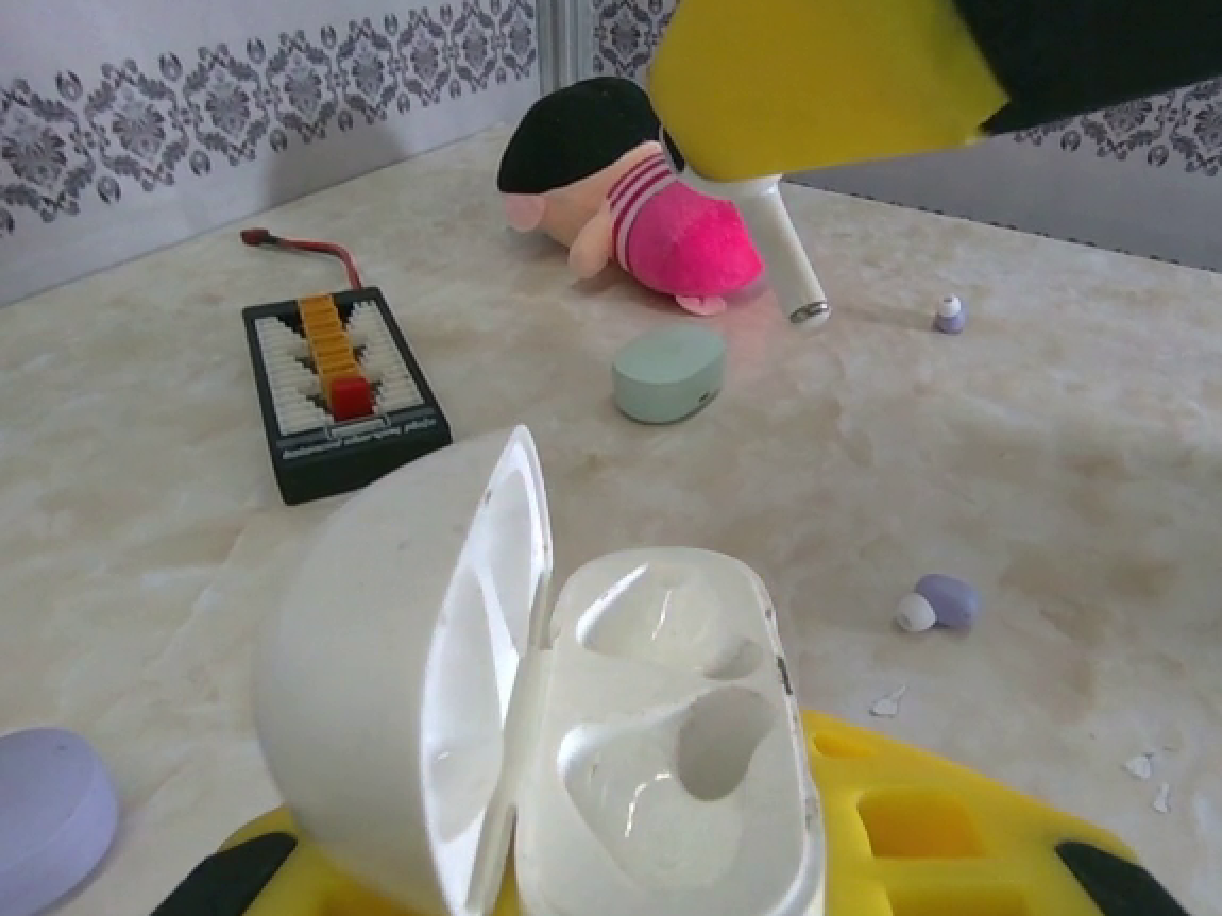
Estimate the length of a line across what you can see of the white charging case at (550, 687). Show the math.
True size ≈ 3.9 cm
Endpoints: (256, 687), (789, 687)
Size in the image = 789 − 256 = 533 px
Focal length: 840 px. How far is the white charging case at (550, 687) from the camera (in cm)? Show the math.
Distance from the camera = focal length × true size ÷ size in the image = 840 × 3.9 ÷ 533 = 6.1 cm
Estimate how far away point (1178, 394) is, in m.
0.410
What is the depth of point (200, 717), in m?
0.243
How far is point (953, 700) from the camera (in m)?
0.257
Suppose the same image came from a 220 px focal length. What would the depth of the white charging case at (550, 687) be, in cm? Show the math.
Distance from the camera = focal length × true size ÷ size in the image = 220 × 3.9 ÷ 533 = 1.6 cm
